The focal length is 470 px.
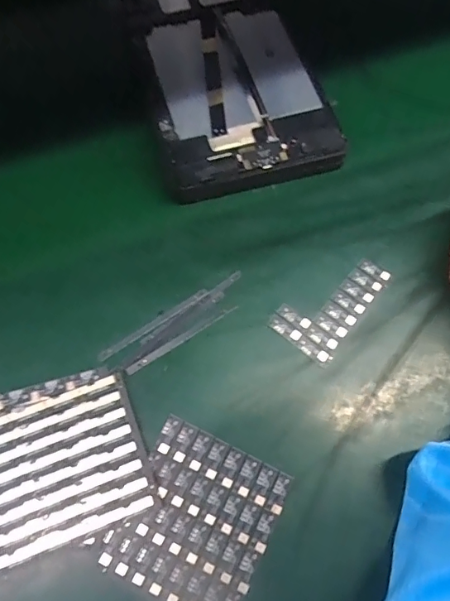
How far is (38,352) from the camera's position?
35.3 centimetres

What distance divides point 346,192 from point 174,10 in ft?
0.849

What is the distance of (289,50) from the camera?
1.453ft

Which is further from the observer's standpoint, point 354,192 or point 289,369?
point 354,192

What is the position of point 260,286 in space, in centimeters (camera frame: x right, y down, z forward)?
(2.7, -1.1, 36.4)

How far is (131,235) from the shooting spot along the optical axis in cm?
38.3

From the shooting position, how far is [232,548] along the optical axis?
0.301m

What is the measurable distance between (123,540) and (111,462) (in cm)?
4.9

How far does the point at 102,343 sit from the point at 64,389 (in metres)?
0.042

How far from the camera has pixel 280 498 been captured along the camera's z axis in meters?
0.312

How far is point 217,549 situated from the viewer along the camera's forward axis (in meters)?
0.301

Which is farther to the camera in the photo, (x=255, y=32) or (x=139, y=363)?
(x=255, y=32)

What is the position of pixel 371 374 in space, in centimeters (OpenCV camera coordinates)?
(10.8, 5.5, 34.5)

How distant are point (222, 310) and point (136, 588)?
19.3 centimetres

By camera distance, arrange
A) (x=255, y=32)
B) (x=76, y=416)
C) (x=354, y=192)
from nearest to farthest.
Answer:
(x=76, y=416) → (x=354, y=192) → (x=255, y=32)

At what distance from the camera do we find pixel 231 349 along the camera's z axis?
35.0cm

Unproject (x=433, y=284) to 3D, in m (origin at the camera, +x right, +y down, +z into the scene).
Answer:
(0.162, -0.012, 0.362)

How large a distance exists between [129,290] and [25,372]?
0.098 metres

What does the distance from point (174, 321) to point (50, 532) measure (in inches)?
6.36

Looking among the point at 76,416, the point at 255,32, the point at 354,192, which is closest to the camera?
the point at 76,416

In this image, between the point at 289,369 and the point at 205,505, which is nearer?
the point at 205,505

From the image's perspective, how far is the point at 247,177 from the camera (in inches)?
15.26

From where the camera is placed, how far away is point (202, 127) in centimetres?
40.4
